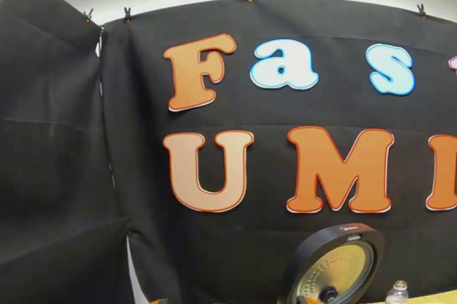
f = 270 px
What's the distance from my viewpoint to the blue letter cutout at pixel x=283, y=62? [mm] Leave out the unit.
818
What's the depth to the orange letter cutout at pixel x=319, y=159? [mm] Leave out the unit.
820
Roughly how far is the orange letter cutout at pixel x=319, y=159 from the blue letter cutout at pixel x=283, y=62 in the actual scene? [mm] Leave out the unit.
405
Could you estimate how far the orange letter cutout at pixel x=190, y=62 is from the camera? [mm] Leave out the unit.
878
